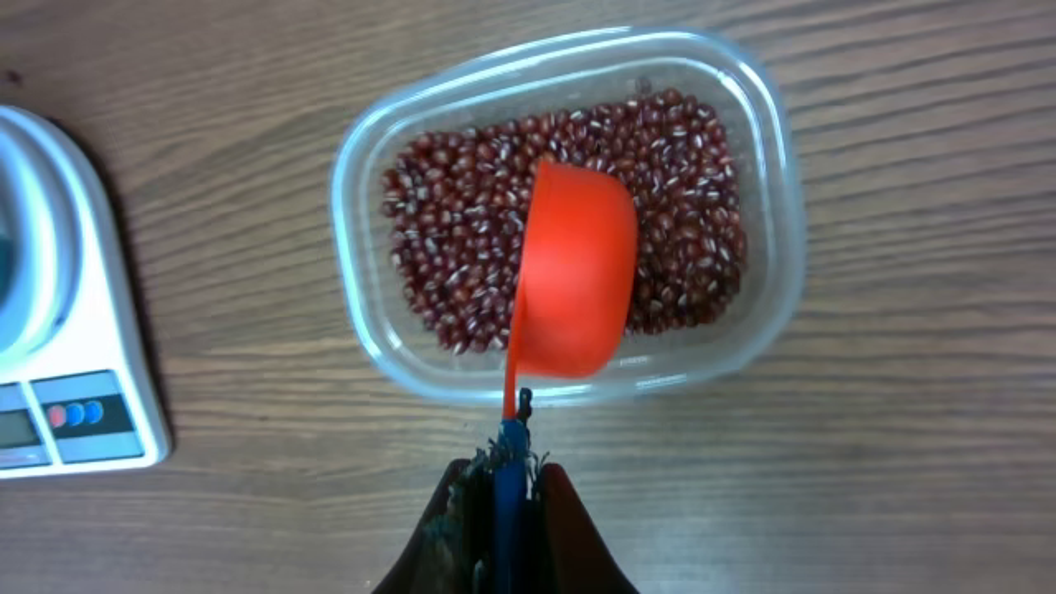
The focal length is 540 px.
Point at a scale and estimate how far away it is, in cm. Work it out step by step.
Position in the image: (83, 423)
Opposite edges: (84, 157), (84, 471)
Apparent size = 471 − 157 = 314 px
Physical size ≈ 18.6 cm
Distance from the camera = focal length × physical size ÷ apparent size = 540 × 18.6 ÷ 314 = 32.0 cm
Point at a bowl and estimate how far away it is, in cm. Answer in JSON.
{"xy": [581, 68], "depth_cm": 17.7}
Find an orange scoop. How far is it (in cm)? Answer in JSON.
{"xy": [581, 233], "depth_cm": 13.6}
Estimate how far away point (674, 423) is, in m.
0.249
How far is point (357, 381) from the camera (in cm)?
28.7
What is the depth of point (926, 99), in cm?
21.1
